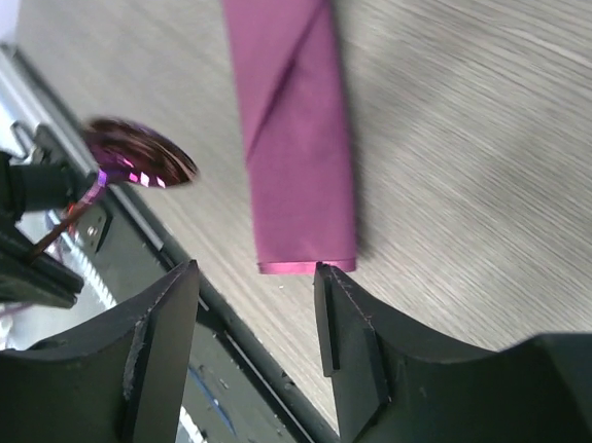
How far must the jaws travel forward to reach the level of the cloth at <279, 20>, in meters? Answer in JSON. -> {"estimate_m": 0.188}
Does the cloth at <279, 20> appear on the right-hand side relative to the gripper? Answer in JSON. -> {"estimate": true}
